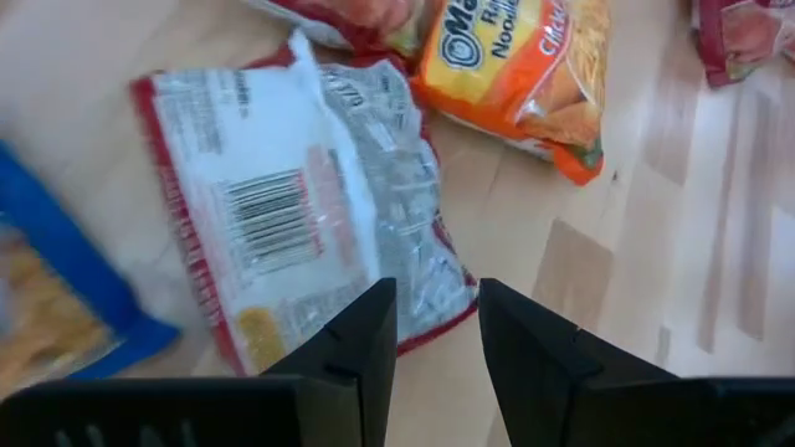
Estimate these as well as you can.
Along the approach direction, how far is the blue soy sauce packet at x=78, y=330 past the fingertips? 0.008 meters
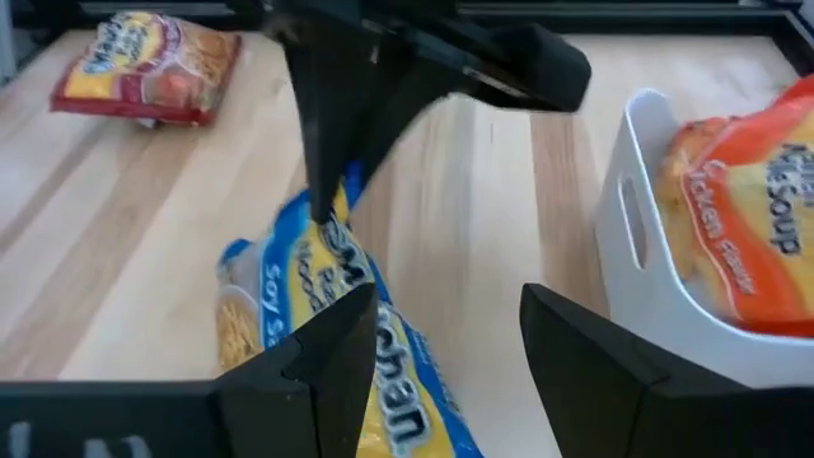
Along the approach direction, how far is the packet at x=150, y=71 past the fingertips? 0.245 meters
